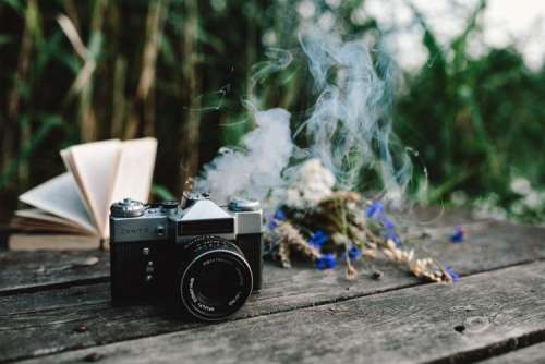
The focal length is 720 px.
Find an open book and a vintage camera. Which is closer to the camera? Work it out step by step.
Open book: pixel (89, 187), depth ≈ 76.6 cm
Vintage camera: pixel (186, 253), depth ≈ 60.7 cm
Comparison: 60.7 < 76.6
Closer to the camera: vintage camera
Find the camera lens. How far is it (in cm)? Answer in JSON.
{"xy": [215, 278], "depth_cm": 61.3}
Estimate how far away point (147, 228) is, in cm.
62.8
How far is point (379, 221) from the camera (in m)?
0.798
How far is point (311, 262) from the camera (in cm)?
75.5
